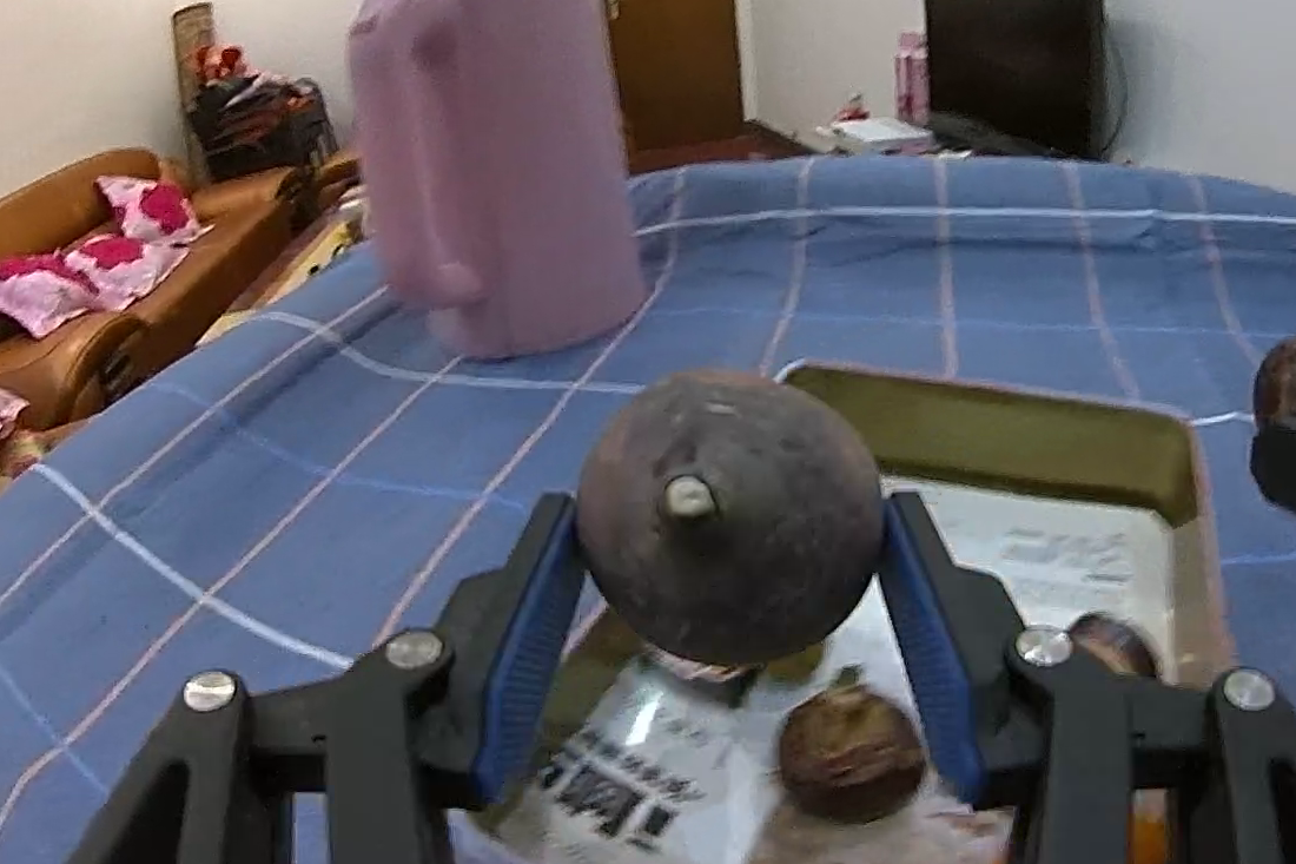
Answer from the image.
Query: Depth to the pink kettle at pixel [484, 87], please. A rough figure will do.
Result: 0.33 metres
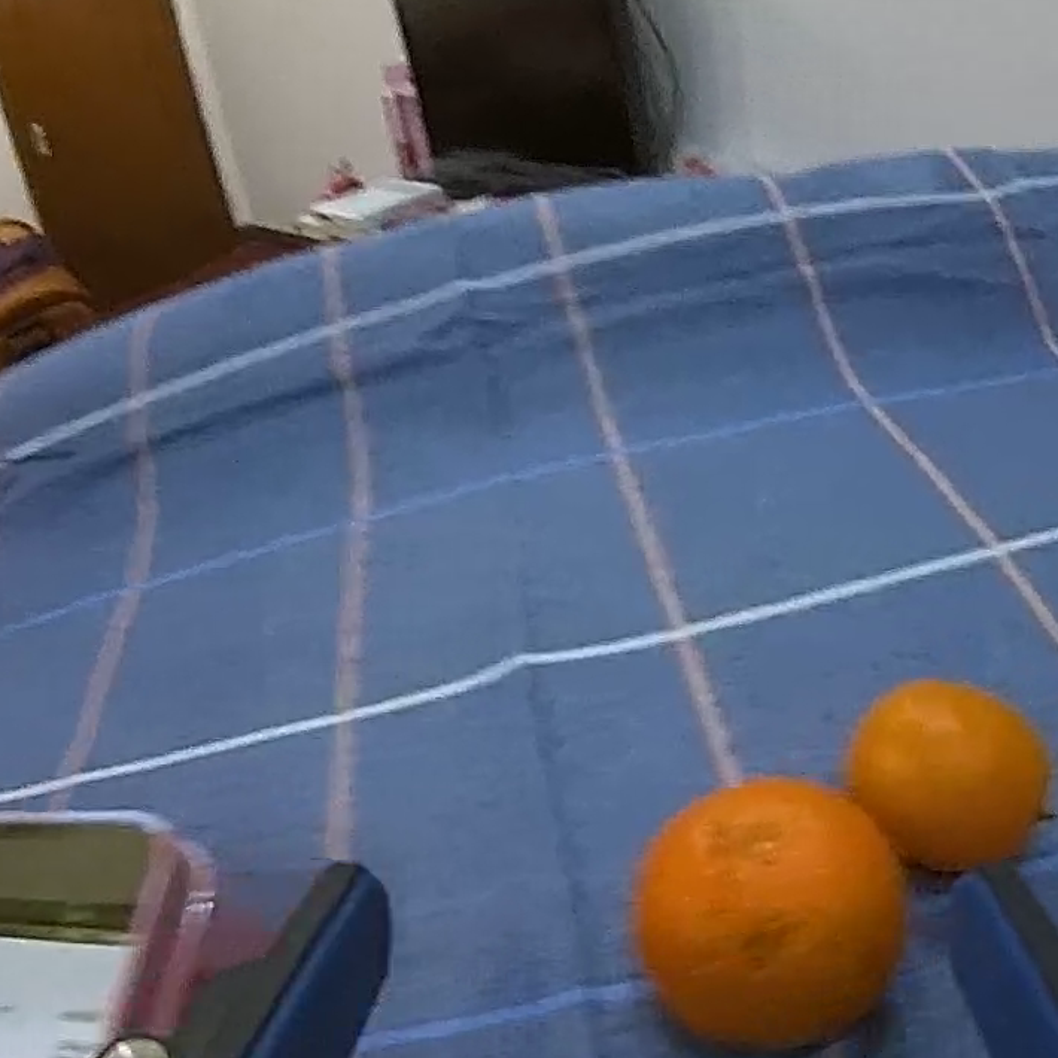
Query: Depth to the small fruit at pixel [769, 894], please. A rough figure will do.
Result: 0.13 metres
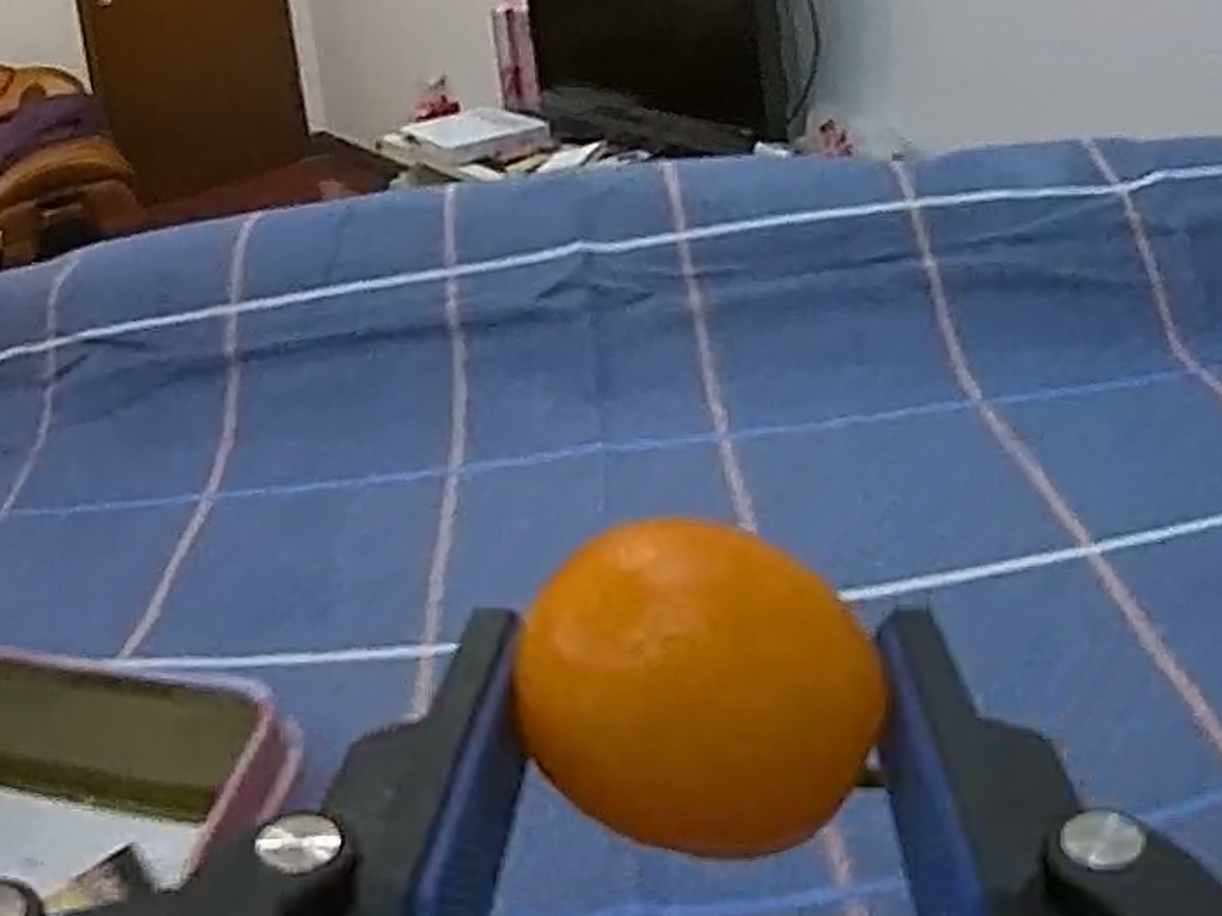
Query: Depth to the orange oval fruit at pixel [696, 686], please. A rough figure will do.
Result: 0.10 metres
